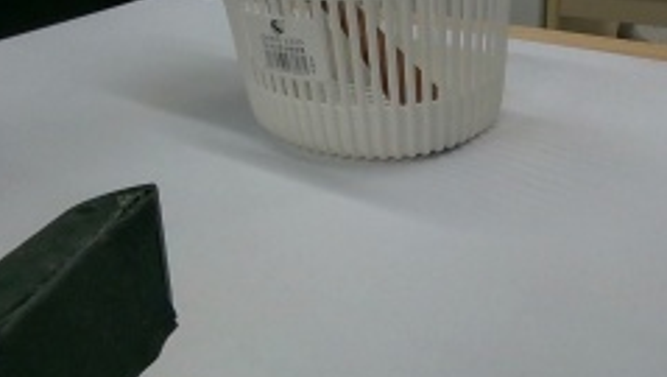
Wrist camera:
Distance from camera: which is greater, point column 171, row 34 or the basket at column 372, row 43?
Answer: point column 171, row 34
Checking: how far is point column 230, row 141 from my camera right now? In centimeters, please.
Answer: 34.6
